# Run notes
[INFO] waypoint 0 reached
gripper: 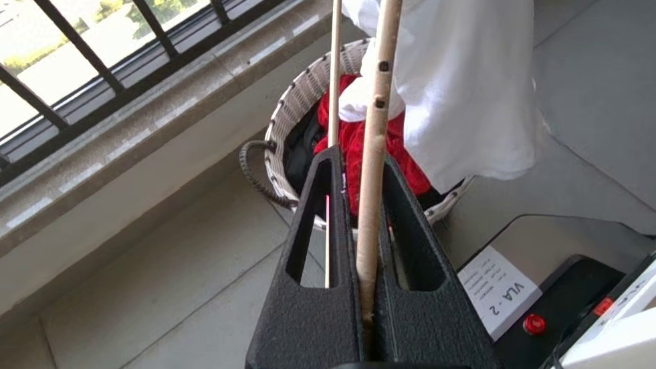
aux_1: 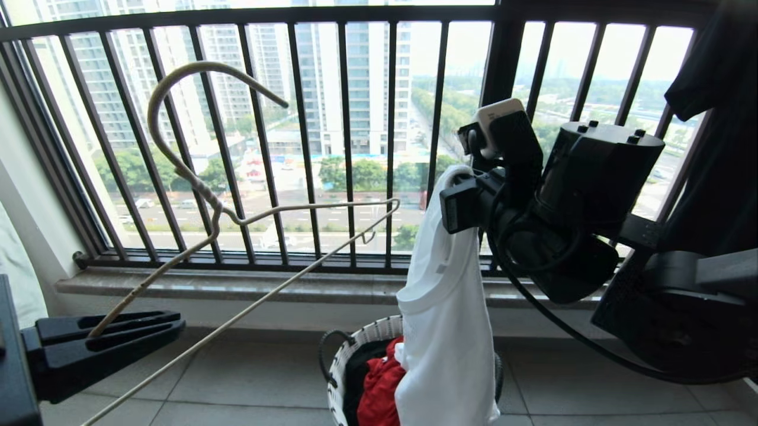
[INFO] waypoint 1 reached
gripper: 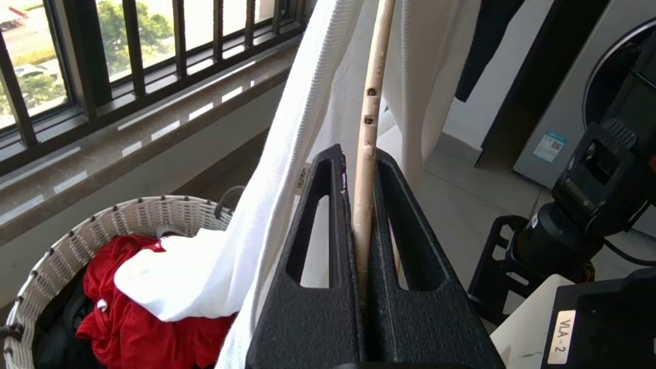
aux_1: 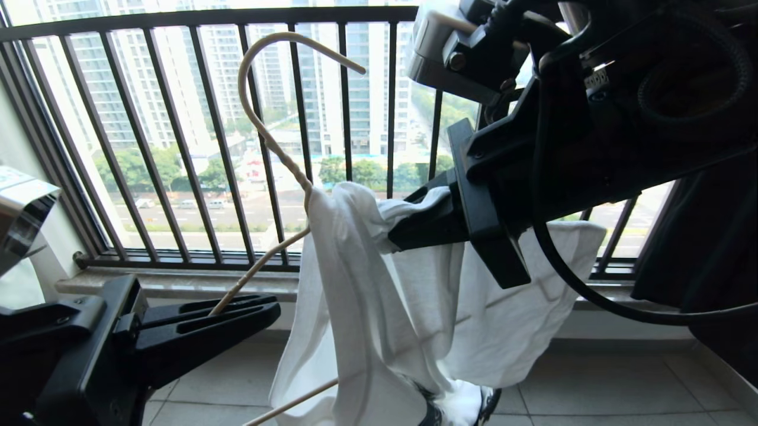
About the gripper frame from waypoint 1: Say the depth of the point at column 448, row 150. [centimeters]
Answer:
190.8 cm
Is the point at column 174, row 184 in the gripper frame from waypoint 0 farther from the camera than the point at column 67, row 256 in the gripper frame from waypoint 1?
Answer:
yes
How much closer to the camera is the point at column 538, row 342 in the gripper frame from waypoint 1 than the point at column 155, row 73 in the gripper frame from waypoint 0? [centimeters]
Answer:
68.7 cm
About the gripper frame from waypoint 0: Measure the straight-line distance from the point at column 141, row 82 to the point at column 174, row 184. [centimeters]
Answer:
29.4 cm
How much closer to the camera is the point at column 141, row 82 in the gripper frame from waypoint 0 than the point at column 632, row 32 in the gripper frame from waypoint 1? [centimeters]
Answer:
30.6 cm
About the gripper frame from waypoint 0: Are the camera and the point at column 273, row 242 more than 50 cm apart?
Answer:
yes
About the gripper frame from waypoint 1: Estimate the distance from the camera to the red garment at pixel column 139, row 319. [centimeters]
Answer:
65.2 cm
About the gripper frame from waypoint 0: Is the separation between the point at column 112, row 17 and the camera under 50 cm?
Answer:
no
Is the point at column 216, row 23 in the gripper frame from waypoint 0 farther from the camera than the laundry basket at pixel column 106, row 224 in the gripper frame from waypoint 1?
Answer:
yes
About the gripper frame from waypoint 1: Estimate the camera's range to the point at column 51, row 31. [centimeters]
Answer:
90.7 cm
